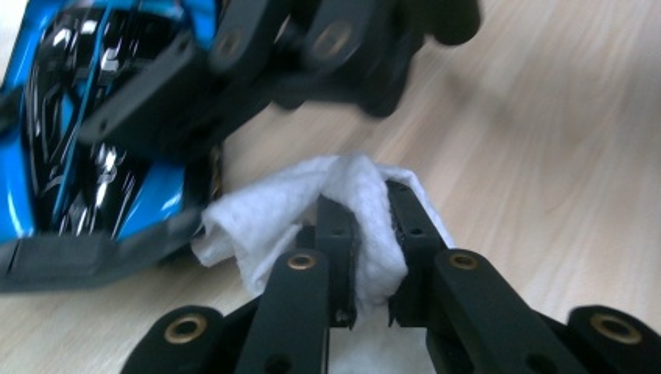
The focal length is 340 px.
more distant: the spot at 544,282 or the folded white wipe at 279,209	The spot at 544,282.
depth of the spot at 505,102	16.6 cm.
point-to-point distance the car at 86,133–the folded white wipe at 279,209	4.7 cm.
the spot at 594,83 depth	18.4 cm.
the car at 86,133 distance from viewpoint	7.6 cm.
estimated depth of the spot at 426,282	7.4 cm.
the spot at 47,84 camera distance	9.4 cm.
